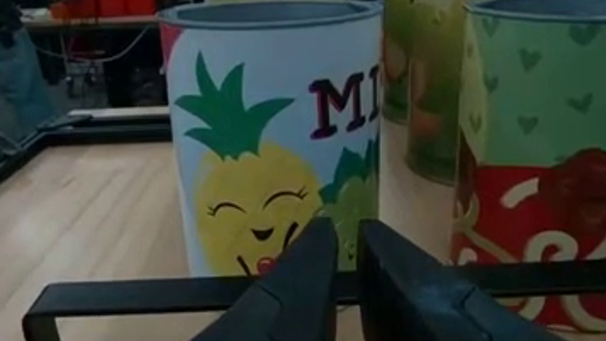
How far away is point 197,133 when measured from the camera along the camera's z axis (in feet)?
0.50

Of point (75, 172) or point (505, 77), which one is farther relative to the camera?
point (75, 172)

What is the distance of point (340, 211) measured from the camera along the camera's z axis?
6.43 inches

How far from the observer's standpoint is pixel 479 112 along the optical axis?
160 millimetres

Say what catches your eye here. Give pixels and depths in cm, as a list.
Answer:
- pineapple can [267, 141]: 14.7 cm
- green-and-red can [588, 158]: 14.2 cm

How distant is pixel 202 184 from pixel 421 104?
0.13 meters

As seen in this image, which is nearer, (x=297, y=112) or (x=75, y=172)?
(x=297, y=112)

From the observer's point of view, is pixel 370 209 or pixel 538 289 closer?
pixel 538 289

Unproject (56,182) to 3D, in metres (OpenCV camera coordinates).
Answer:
(-0.291, 0.014, 0.650)

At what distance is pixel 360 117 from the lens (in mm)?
157

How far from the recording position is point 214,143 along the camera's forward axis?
15.1 centimetres

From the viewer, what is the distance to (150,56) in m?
3.44

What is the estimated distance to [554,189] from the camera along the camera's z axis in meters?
0.15

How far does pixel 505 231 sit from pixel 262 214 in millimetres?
71

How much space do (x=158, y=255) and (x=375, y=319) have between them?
0.42m

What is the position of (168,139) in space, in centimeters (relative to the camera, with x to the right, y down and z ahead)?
(-18.9, -4.3, 77.6)

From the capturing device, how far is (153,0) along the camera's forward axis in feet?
10.19

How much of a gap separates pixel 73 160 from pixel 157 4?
2645mm
